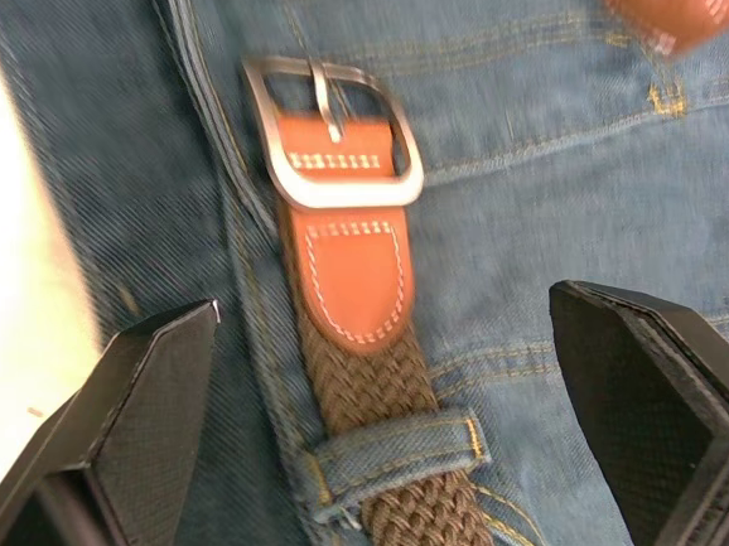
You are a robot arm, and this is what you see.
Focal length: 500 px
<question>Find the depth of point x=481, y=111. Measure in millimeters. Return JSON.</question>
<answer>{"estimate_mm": 150}</answer>
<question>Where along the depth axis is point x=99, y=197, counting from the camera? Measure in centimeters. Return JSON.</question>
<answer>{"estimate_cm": 10.4}</answer>
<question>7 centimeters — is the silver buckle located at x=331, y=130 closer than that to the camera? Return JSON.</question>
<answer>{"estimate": false}</answer>
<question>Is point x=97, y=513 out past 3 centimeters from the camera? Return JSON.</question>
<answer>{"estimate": true}</answer>
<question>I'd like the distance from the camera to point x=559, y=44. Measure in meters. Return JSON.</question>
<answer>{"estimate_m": 0.169}</answer>
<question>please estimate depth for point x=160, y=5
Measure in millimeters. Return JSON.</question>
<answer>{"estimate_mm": 114}</answer>
